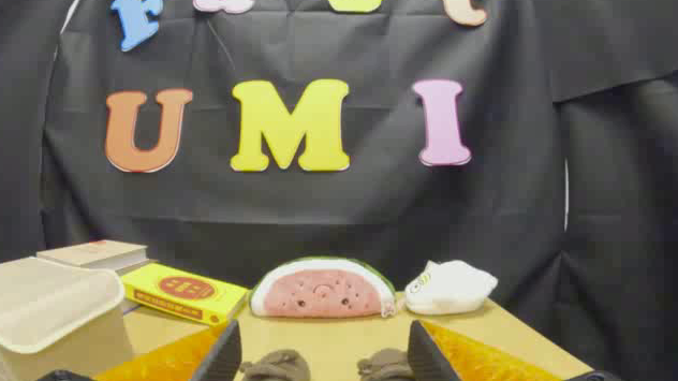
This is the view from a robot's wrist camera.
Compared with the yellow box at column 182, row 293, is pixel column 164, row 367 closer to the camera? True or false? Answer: True
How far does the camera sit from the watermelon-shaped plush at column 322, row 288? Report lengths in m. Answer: 0.668 m
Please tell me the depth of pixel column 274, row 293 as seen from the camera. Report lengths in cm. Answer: 67.1 cm
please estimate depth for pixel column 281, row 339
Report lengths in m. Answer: 0.564 m
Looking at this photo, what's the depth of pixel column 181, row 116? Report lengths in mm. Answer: 987 mm
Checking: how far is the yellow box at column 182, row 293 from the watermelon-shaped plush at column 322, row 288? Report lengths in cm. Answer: 29.0 cm
